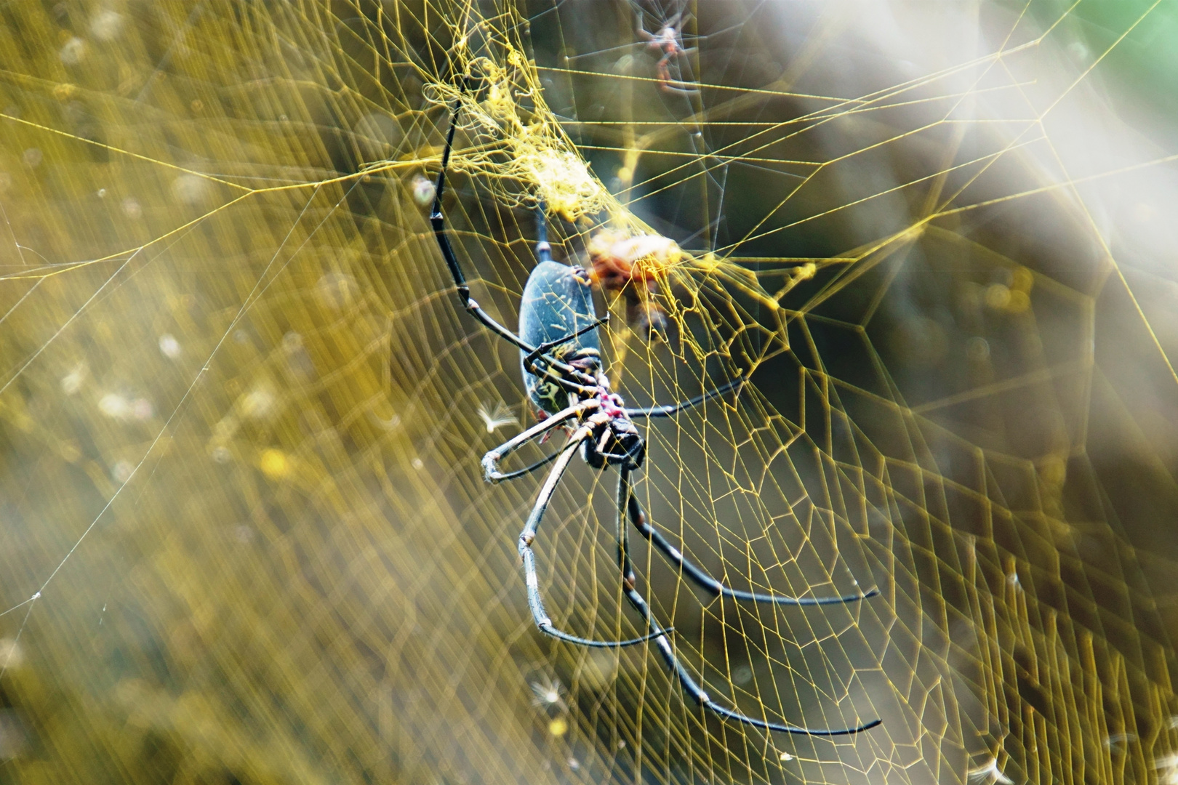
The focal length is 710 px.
Prompt: How far back from the lens is the spider at x=595, y=442, in cm? Use a full sentence.
Response: The spider at x=595, y=442 sits 12.9 centimeters from the camera.

